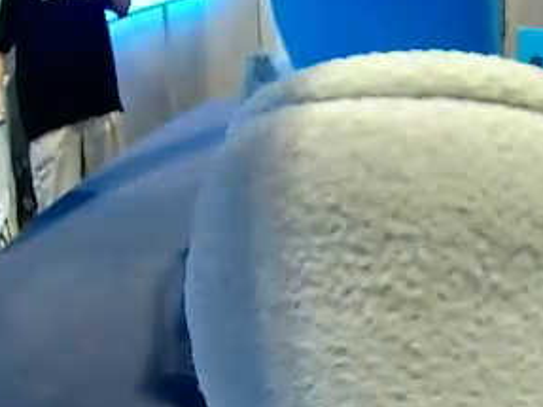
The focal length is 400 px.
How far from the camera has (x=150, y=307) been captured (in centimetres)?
22.0

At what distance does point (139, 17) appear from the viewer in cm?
189.4

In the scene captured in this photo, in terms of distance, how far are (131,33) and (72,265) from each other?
2.00 m

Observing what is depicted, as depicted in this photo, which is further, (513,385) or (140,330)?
(140,330)

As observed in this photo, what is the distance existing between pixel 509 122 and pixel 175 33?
215.8 centimetres

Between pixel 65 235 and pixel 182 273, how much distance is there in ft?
0.62

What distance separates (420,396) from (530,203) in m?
0.03

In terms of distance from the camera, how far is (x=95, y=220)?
0.37 metres

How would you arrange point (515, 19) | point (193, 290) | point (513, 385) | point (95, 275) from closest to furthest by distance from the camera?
point (513, 385)
point (193, 290)
point (95, 275)
point (515, 19)

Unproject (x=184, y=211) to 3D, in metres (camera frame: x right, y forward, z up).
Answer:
(-0.076, 0.341, -0.004)

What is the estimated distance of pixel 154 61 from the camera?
2.00m

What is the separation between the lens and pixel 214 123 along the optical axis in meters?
0.67

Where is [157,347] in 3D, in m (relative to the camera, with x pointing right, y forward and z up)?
(-0.061, 0.187, -0.067)

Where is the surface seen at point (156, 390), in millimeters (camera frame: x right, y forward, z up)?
(-57, 160, -78)

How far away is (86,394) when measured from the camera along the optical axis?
165mm

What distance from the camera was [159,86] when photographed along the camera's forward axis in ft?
6.72

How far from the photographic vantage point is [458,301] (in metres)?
0.04

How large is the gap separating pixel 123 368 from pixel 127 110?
2.17 meters

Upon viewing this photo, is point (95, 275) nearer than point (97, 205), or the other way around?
point (95, 275)

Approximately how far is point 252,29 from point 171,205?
5.744 feet

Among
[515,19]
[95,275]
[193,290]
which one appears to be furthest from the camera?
[515,19]

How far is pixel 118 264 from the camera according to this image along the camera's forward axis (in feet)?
0.91

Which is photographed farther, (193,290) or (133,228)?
(133,228)
